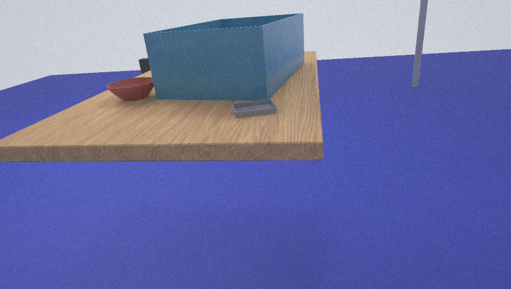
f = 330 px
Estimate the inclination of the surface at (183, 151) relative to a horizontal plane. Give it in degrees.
approx. 90 deg
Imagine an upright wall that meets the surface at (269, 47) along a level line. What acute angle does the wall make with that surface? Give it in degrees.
approx. 0 deg
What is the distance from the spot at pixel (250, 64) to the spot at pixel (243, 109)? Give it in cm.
approx. 9.8cm
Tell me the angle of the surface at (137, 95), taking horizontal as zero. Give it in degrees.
approx. 48 deg
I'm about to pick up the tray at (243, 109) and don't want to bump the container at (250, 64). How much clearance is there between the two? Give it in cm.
approx. 2.9cm
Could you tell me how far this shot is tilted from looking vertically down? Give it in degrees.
approx. 67 deg
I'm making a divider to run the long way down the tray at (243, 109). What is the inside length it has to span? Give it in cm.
approx. 7.4cm
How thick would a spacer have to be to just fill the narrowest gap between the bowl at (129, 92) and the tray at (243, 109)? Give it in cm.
approx. 24.0cm
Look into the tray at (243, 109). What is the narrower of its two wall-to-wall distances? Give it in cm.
approx. 5.4cm
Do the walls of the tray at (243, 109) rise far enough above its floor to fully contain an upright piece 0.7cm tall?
yes
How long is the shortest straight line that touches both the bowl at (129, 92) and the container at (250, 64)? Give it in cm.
approx. 1.2cm
